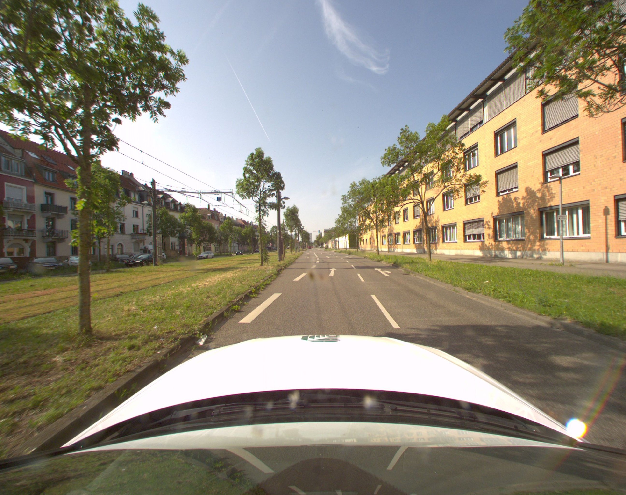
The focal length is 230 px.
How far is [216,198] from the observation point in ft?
61.4

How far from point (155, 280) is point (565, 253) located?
23.3 metres

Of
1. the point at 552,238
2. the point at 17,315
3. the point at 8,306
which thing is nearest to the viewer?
the point at 17,315

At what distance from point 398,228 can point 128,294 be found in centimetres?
3782

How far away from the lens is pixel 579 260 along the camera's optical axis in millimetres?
13117

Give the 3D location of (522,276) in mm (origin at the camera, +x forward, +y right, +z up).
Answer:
(9053, 7950, -1169)

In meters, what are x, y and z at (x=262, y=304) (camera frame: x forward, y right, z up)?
(6.37, -1.50, -1.57)

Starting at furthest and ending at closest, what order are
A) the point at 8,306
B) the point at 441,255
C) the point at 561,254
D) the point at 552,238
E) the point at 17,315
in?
the point at 441,255 > the point at 552,238 > the point at 561,254 > the point at 8,306 > the point at 17,315

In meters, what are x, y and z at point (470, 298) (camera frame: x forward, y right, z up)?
(7.00, 4.59, -1.55)

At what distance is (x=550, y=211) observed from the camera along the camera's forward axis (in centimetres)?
1493

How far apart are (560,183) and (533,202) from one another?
1943 mm

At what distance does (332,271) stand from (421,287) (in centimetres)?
669

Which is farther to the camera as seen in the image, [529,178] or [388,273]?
[529,178]

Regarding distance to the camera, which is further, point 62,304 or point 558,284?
point 558,284

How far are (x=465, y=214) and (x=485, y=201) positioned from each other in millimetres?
2799

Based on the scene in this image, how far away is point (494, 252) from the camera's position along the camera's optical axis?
19.2 metres

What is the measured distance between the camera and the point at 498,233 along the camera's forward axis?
1904 centimetres

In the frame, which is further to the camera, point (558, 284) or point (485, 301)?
point (558, 284)

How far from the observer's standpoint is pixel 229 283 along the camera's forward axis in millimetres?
8858

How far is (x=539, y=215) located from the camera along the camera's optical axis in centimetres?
1530

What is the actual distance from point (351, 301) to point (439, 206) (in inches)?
984

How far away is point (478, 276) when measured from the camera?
32.2 ft

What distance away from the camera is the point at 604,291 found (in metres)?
6.28
